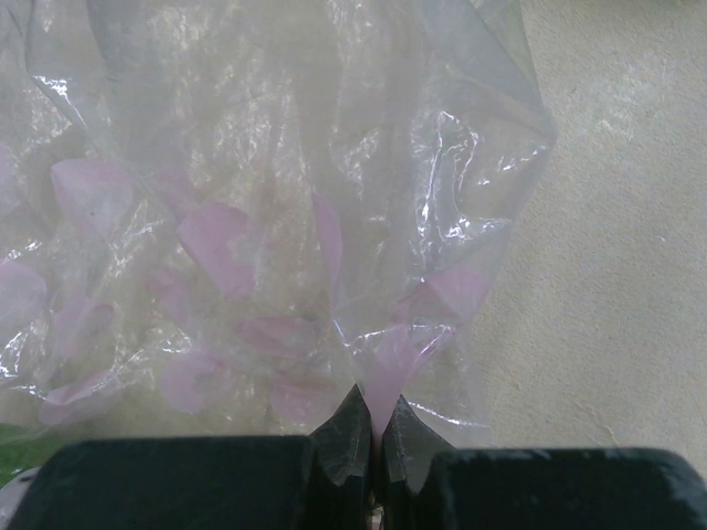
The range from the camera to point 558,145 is 17.1 cm.
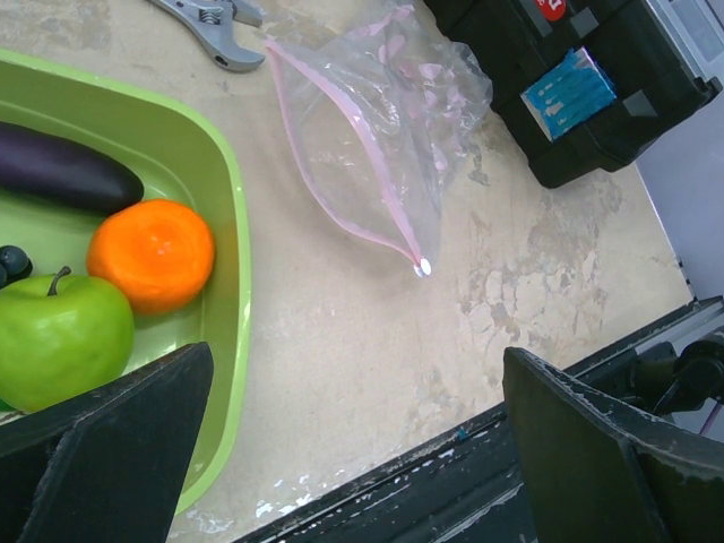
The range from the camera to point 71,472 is 8.3 cm.
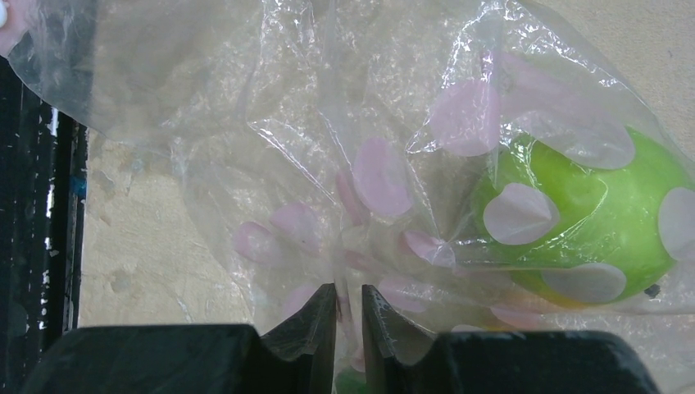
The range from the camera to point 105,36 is 19.6 cm.
